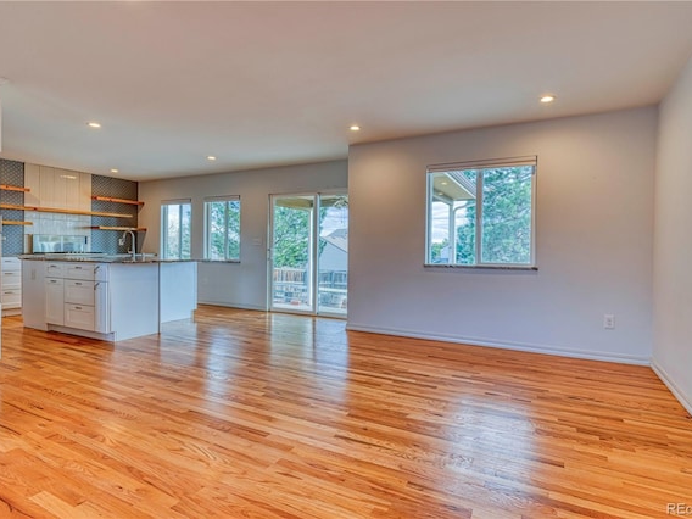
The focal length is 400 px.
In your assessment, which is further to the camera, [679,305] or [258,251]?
[258,251]

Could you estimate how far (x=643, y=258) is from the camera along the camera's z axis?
366 centimetres

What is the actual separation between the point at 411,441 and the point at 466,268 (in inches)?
105

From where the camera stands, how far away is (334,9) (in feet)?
7.31

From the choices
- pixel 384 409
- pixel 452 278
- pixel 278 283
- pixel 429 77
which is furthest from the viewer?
pixel 278 283

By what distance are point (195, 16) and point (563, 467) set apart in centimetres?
313

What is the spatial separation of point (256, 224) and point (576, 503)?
20.0 ft

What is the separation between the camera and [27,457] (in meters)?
2.01

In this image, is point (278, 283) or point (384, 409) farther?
point (278, 283)

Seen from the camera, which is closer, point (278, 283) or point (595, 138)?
point (595, 138)

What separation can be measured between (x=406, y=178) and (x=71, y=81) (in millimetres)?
3375

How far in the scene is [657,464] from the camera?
1925 millimetres

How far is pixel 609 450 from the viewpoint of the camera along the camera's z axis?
2.07m

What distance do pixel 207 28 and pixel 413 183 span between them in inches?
114

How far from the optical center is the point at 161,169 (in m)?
7.20

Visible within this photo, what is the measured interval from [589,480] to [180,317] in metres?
5.27

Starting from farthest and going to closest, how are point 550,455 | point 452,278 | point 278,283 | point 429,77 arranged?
point 278,283
point 452,278
point 429,77
point 550,455

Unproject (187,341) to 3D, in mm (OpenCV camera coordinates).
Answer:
(-1779, 921, 4503)

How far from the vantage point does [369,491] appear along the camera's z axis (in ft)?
5.66

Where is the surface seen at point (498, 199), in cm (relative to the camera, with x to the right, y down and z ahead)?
(168, -66, 434)

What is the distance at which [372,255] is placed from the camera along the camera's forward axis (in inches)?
199

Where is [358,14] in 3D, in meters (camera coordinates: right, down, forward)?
(0.07, -1.40, 2.27)

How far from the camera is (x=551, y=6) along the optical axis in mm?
2160
